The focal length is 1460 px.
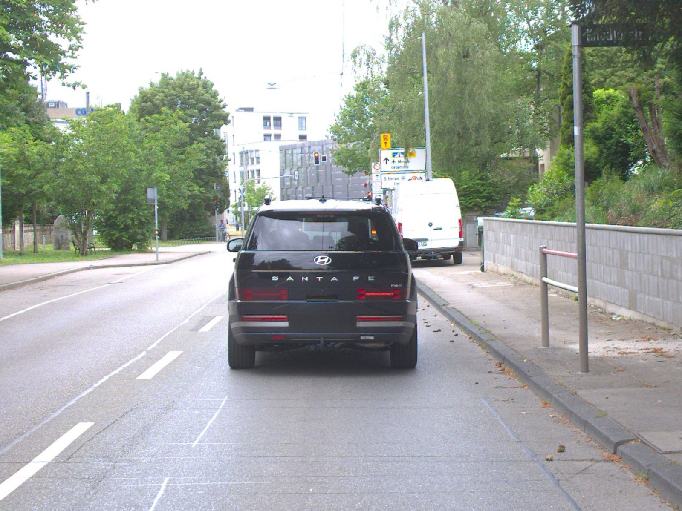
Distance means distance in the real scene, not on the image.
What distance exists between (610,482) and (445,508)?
120cm

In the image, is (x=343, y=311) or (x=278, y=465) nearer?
(x=278, y=465)

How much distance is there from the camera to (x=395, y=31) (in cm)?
6246

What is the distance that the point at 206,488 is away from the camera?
787 centimetres

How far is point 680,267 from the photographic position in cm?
1695

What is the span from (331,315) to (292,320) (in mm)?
364

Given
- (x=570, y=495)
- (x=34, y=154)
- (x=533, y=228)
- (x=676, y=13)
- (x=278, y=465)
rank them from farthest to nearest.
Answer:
(x=34, y=154) → (x=533, y=228) → (x=676, y=13) → (x=278, y=465) → (x=570, y=495)

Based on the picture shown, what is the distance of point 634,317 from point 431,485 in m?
10.8

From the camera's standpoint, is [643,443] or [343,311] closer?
[643,443]

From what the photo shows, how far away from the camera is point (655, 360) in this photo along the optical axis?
1323 centimetres

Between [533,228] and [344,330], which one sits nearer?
[344,330]

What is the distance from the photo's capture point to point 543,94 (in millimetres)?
61927

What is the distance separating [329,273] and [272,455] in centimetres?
449

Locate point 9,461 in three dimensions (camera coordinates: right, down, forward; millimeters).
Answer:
(-1981, 1221, 8731)

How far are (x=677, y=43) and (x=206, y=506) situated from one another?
5911mm

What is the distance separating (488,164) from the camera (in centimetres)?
5979

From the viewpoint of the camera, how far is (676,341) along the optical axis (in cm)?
1490

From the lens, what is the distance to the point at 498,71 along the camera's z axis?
55.8 meters

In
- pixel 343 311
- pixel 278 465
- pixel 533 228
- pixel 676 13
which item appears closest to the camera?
pixel 278 465

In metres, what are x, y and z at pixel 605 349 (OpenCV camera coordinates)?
(2.62, 0.93, 14.44)

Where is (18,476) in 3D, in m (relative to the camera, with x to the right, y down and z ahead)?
(-1.80, 1.23, 8.17)

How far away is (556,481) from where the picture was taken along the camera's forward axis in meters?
8.02

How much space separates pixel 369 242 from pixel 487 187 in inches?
1810
